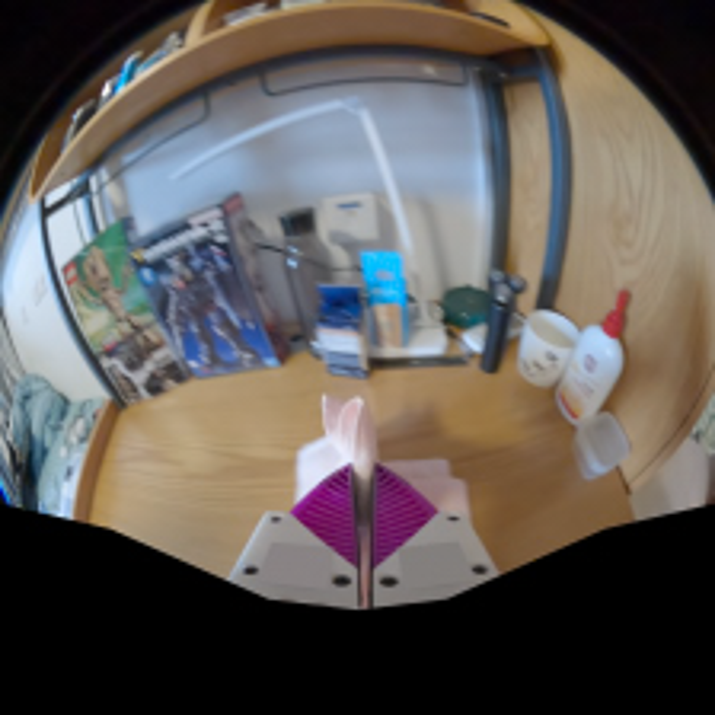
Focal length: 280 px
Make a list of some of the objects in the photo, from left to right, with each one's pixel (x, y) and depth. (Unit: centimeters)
1. robot model kit box: [193, 276], 35.1 cm
2. clear plastic container: [308, 263], 39.1 cm
3. blue box: [339, 317], 39.1 cm
4. blue box: [384, 285], 38.8 cm
5. dark green round object: [464, 308], 49.9 cm
6. white cup: [547, 339], 33.3 cm

